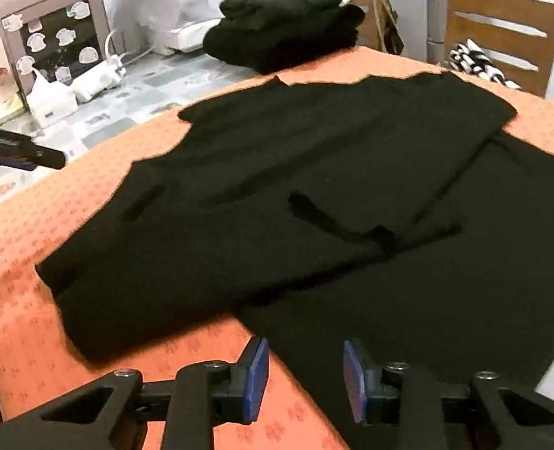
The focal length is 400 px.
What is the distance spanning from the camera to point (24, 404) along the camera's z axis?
0.264 m

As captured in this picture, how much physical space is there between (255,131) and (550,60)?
3.481 ft

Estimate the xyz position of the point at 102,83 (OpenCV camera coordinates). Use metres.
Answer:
(-0.408, -0.330, 0.865)

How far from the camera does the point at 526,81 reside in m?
1.086

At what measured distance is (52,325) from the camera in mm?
327

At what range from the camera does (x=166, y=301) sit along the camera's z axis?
314 millimetres

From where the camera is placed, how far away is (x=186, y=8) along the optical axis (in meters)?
0.928

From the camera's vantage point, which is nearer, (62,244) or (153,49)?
(62,244)

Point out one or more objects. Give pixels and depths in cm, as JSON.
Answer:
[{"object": "wooden chair", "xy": [504, 29], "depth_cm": 108.4}, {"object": "striped cloth", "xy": [479, 65], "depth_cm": 104.3}]

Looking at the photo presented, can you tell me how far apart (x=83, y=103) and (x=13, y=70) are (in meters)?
0.249

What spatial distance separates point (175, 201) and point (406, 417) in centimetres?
38.3

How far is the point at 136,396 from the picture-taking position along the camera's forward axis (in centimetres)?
8.1

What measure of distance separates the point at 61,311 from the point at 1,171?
1.601 feet

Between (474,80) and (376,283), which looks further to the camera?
(474,80)

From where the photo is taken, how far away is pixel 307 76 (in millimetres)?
724

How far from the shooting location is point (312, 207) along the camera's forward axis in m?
0.382

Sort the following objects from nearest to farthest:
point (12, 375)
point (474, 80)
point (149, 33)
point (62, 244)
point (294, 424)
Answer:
point (294, 424)
point (12, 375)
point (62, 244)
point (474, 80)
point (149, 33)

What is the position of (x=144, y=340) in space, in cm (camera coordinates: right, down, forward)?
(-10.2, 8.7, 29.6)
